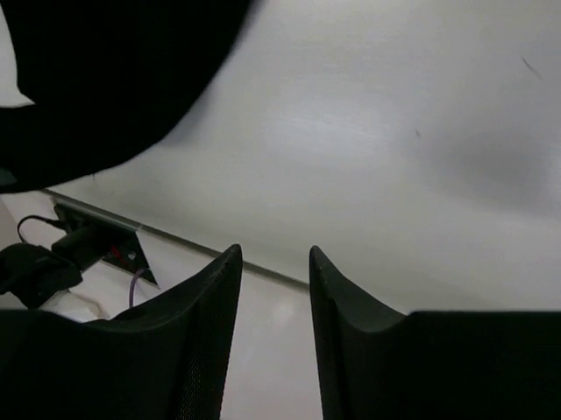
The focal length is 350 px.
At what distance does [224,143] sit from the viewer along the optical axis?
1.078 ft

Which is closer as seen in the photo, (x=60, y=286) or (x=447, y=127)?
(x=447, y=127)

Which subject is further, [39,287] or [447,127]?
[39,287]

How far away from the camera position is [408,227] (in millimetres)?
283

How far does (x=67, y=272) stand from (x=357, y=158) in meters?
0.44

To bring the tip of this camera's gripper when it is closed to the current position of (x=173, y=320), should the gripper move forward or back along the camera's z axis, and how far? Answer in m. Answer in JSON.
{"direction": "back", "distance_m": 0.078}

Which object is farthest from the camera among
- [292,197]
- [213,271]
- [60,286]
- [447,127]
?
[60,286]

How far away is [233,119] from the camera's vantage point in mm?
308

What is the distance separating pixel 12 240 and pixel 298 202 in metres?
0.71

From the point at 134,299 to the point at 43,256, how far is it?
21.3 centimetres

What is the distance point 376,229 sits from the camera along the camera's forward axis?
11.83 inches

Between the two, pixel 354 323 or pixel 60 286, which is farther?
pixel 60 286

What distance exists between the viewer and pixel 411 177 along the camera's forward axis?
25.9 centimetres

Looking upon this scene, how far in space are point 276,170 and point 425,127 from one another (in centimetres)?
13.5

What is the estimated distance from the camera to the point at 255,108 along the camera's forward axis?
0.29 meters

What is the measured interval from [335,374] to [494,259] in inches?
9.58

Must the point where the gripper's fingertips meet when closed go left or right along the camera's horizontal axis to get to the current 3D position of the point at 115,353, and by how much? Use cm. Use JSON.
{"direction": "left", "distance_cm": 1.8}

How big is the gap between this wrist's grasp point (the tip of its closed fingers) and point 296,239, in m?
0.21

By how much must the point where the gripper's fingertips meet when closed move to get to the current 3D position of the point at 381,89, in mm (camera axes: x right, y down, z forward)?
(70, -100, 85)

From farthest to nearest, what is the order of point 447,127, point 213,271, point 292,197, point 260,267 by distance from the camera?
point 260,267
point 292,197
point 447,127
point 213,271

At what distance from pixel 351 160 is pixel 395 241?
0.273 ft

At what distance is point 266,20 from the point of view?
0.24 m

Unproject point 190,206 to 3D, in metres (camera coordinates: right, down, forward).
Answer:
(-0.116, -0.002, 0.407)

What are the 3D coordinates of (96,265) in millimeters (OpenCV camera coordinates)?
(-355, 108, 632)

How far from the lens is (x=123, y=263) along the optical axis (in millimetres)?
567

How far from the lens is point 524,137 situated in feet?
0.69

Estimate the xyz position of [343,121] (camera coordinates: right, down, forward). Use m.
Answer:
(0.041, -0.065, 0.260)
